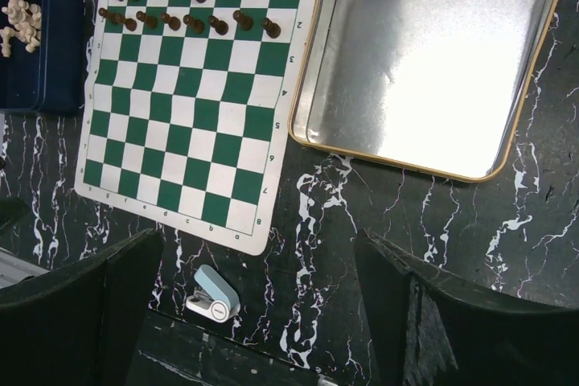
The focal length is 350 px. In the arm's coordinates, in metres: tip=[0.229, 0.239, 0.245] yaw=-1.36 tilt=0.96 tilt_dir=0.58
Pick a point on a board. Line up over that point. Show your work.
Board: pixel (189, 92)
Spot straight below the gripper: (364, 212)
Error right in the picture: about -0.215 m
Error up in the picture: about 0.147 m
Picture right, in the arm's axes = (cos(yaw), sin(yaw)) = (cos(-1.36), sin(-1.36)) = (0.209, -0.978)
Picture up, in the arm's axes = (-sin(yaw), cos(yaw)) = (0.978, 0.209)
Move = error right * picture right + error up * picture up = -0.215 * (0.209, -0.978) + 0.147 * (0.978, 0.209) = (0.099, 0.241) m
Goal = tip + move = (0.229, 0.239) + (0.099, 0.241) = (0.328, 0.480) m
Distance to move = sqrt(0.099^2 + 0.241^2) = 0.261 m
Already lined up (within 0.02 m)? 0.261 >= 0.02, so no
